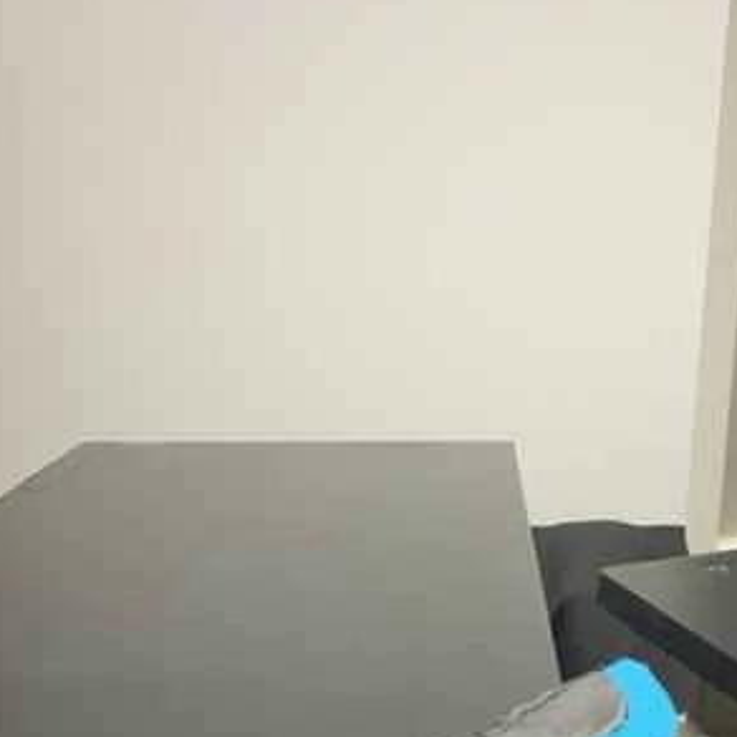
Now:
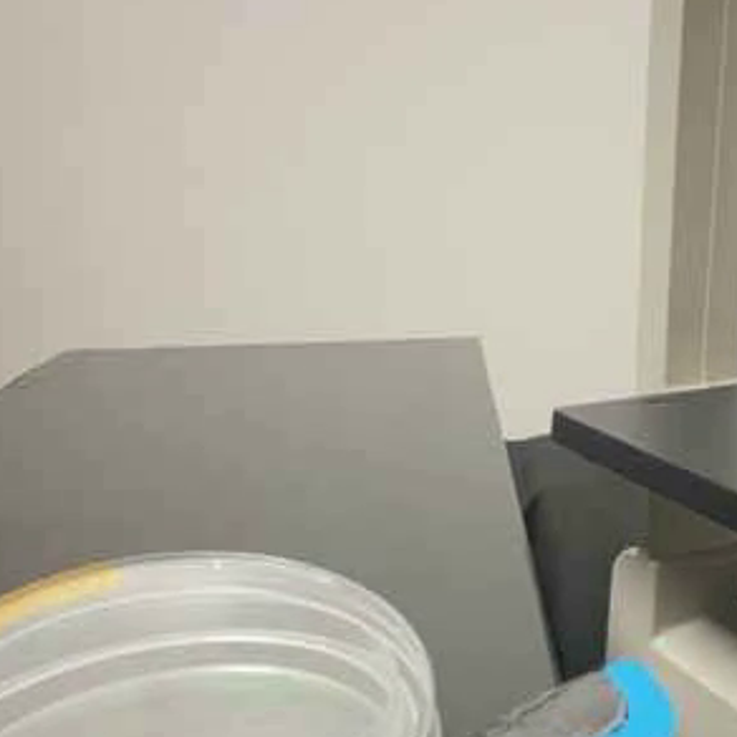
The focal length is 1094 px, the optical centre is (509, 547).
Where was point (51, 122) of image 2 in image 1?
[88, 192]
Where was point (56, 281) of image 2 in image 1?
[83, 349]
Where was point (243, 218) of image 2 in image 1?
[276, 293]
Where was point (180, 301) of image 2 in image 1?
[207, 374]
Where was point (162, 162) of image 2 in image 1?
[197, 236]
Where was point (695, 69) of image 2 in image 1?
out of view
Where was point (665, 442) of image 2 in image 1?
[717, 623]
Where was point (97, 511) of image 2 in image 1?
[99, 667]
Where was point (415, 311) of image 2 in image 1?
[445, 392]
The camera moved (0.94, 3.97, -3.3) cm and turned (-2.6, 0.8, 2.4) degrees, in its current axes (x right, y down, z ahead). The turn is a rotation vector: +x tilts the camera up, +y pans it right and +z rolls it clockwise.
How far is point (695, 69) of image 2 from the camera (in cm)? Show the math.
In image 1: out of view, so can't triangulate
Estimated depth ~ 41.3 cm
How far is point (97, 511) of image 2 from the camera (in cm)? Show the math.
In image 1: (99, 667)
Lens distortion: small
With the camera's turn undone = (99, 667) rotated by (2.6, -0.8, -2.4) degrees = (88, 635)
Shift in y = 635 - 511 = 124 px
Pixels from centre = 635 - 547 = 88 px
Depth = (focal length * move down - pixels from centre * move ahead) / shift = (1094 * 3.97 - 88 * (-3.3)) / 124 = (4343.18 - (-290.4)) / 124 = 4633.58 / 124 = 37.4 cm
